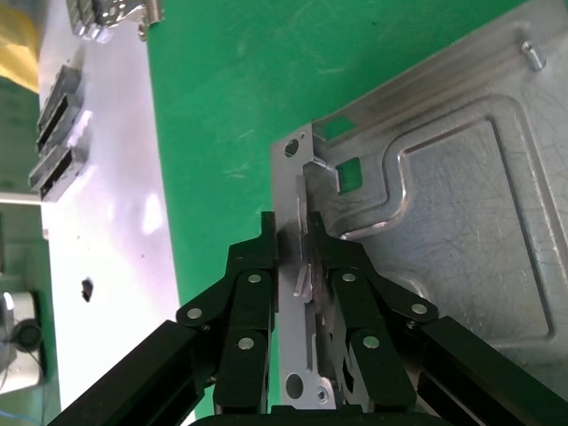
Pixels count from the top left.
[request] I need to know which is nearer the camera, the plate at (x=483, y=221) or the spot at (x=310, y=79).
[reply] The plate at (x=483, y=221), by the look of it.
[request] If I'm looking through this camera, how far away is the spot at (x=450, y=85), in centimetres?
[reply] The camera is 16.2 centimetres from the spot at (x=450, y=85).
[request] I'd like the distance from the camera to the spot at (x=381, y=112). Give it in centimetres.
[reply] The camera is 17.8 centimetres from the spot at (x=381, y=112).
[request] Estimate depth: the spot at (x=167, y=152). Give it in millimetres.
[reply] Roughly 287 millimetres.
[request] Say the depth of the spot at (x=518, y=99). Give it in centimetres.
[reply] Its depth is about 14.8 centimetres.
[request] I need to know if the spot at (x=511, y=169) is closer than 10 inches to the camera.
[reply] yes
